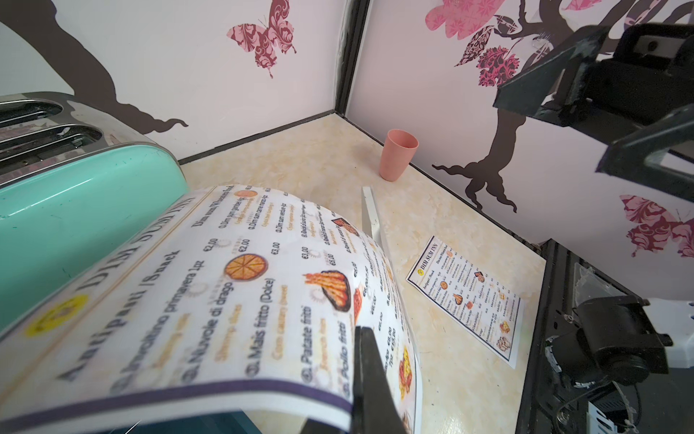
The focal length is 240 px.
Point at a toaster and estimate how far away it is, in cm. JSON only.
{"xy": [90, 179], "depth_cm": 22.3}
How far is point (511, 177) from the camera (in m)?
0.631
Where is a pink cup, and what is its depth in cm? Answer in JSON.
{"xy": [396, 165], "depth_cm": 58.6}
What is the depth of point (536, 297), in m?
0.499
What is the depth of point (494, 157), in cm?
63.6
